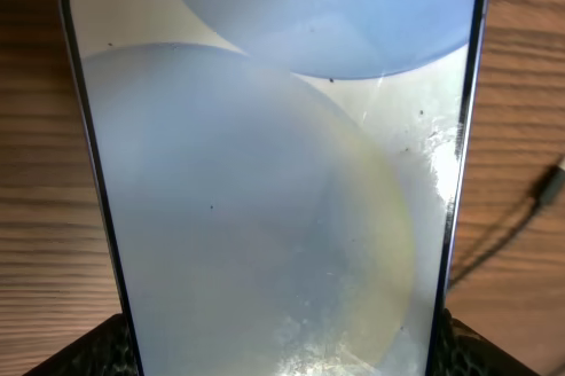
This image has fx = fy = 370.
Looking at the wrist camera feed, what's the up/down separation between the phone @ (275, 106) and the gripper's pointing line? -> 5.7 cm up.
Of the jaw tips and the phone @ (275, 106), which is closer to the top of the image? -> The phone @ (275, 106).
